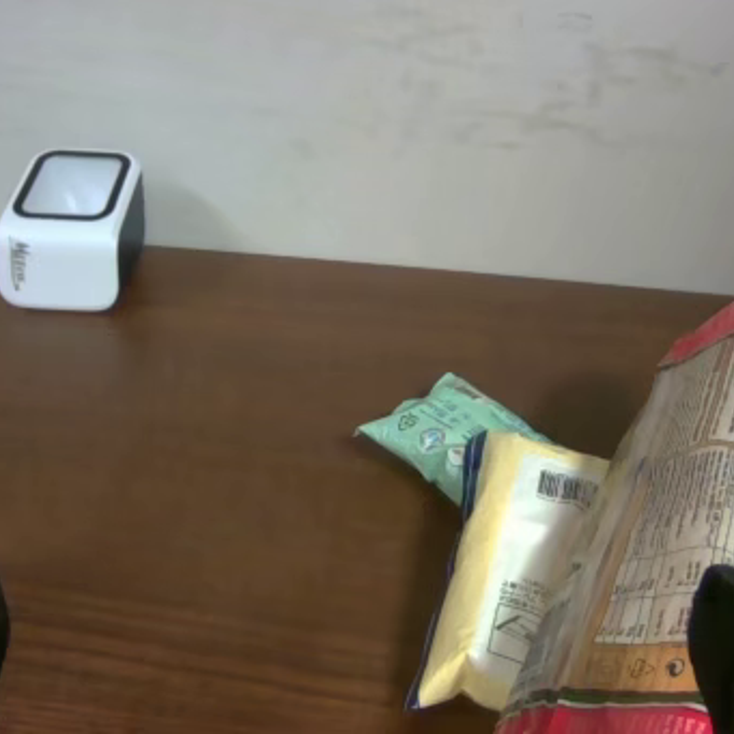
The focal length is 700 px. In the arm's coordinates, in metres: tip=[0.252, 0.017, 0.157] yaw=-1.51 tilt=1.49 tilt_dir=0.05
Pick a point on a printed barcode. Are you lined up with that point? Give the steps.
Printed barcode: pixel (569, 487)
Going straight down, the gripper lands: below the image
Gap right in the image: about 0.103 m
Gap up in the image: about 0.168 m
Image right, in the arm's axes = (cos(yaw), sin(yaw)) = (cos(-1.51), sin(-1.51)) = (0.061, -0.998)
Image up, in the arm's axes = (-sin(yaw), cos(yaw)) = (0.998, 0.061)
Move = gap right * image right + gap up * image up = 0.103 * (0.061, -0.998) + 0.168 * (0.998, 0.061) = (0.174, -0.093) m
New position = tip + move = (0.252, 0.017) + (0.174, -0.093) = (0.426, -0.076) m
Distance to move = sqrt(0.174^2 + (-0.093)^2) = 0.197 m
Lined up (within 0.02 m)? 0.197 >= 0.02, so no
